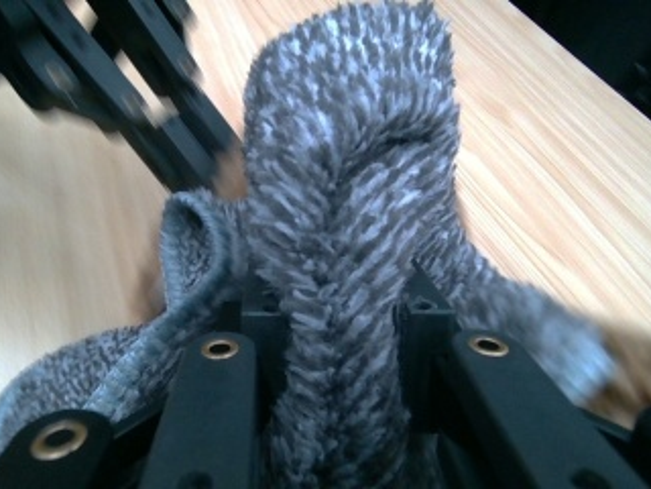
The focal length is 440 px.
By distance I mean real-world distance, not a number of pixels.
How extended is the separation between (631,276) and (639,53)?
1.461 m

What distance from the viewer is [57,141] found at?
0.831 feet

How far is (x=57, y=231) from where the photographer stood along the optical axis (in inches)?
8.62

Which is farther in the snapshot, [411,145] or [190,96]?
[190,96]

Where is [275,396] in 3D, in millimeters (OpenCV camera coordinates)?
(-9, 27, 79)

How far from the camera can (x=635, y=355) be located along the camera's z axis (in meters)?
0.277

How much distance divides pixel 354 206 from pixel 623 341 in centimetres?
27.1

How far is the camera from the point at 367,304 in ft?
0.264

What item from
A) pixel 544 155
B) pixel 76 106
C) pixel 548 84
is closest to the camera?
pixel 76 106

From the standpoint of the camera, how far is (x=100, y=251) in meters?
0.219

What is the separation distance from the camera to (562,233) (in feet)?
1.082

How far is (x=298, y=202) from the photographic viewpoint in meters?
0.081

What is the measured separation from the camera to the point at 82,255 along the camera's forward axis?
0.704 ft

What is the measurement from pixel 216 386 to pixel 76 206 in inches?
8.31

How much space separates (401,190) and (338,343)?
32 millimetres

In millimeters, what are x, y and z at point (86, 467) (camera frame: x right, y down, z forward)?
(-29, 27, 51)

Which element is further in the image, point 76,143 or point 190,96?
point 76,143
